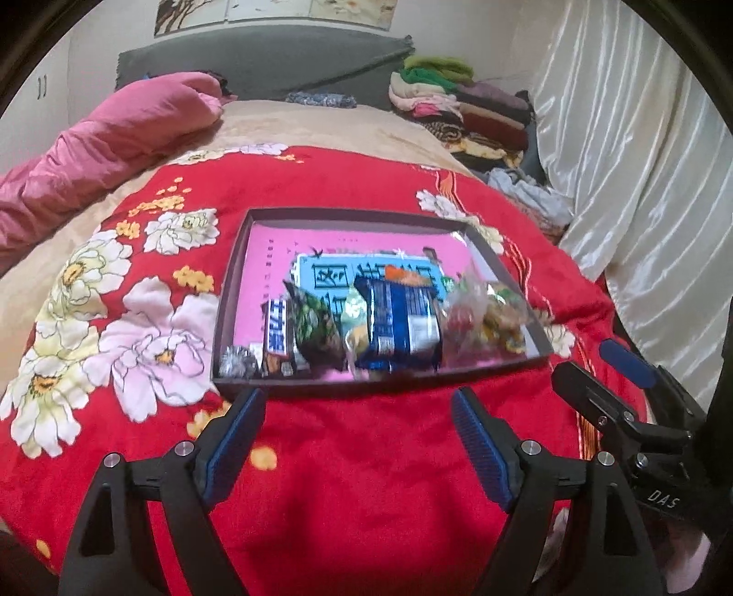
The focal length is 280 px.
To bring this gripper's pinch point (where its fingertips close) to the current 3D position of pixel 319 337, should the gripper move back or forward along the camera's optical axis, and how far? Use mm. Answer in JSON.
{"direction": "forward", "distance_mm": 65}

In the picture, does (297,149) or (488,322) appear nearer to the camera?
(488,322)

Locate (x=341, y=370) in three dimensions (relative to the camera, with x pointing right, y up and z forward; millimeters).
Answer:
(-15, -45, 220)

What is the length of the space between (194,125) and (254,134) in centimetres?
19.2

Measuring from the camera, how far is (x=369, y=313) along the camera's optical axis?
0.621ft

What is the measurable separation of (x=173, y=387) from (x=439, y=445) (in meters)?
0.201

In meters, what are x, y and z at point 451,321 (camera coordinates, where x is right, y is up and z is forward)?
(0.066, -0.005, 0.199)

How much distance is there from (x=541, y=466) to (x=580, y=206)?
1699 mm

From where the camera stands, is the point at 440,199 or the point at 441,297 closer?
the point at 441,297

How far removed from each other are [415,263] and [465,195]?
0.343 metres

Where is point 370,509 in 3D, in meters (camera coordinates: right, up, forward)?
(0.007, -0.130, 0.156)

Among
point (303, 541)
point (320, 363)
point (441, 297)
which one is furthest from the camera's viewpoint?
point (441, 297)

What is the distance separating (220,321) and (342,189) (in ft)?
1.095

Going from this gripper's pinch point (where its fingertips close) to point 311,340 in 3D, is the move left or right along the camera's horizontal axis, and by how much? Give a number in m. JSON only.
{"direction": "left", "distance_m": 0.033}

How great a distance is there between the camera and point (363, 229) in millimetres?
353

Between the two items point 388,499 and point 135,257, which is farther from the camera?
point 135,257

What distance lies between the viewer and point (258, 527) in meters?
0.131

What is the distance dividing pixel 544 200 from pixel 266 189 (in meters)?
1.401

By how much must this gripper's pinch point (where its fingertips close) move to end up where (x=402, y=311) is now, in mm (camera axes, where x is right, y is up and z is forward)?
(29, 36, 61)

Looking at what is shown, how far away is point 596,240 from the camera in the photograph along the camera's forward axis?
3.429ft

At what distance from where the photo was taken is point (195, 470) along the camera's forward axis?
64 millimetres

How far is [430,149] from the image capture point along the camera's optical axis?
0.819m

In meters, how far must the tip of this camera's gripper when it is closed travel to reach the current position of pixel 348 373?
0.091

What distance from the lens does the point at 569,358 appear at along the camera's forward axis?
266mm

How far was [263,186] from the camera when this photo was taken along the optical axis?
0.408m

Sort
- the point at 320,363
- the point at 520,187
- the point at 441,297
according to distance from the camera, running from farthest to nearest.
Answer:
the point at 520,187
the point at 441,297
the point at 320,363

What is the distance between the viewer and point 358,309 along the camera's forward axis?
0.251m
